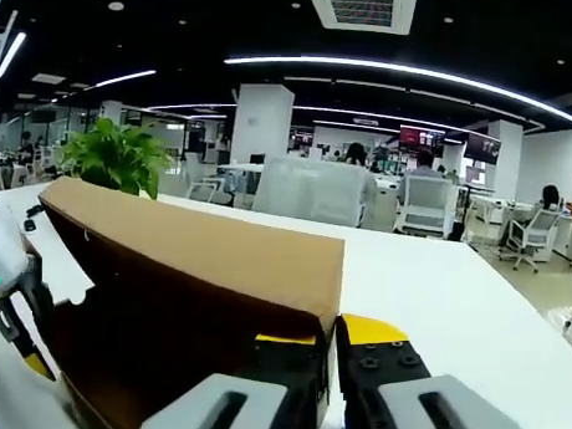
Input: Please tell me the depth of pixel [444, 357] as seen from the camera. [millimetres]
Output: roughly 303 mm
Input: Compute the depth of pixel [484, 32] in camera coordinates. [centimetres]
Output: roughly 168.8 cm
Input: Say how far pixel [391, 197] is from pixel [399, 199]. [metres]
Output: roughly 0.251 m
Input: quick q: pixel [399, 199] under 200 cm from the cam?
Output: no
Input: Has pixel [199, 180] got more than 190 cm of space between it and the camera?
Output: yes
